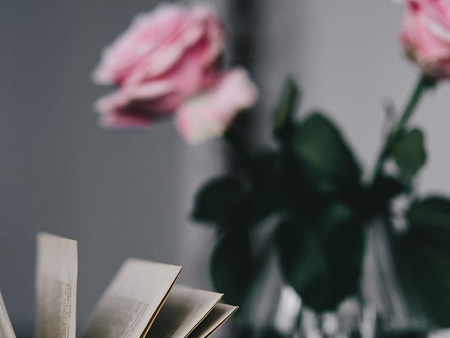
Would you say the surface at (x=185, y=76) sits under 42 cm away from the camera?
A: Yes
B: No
B

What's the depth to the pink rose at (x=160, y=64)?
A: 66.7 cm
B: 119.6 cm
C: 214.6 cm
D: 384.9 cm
A

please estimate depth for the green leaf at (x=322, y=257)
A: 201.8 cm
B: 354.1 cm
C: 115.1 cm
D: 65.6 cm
D

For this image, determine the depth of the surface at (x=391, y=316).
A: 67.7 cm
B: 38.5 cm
A

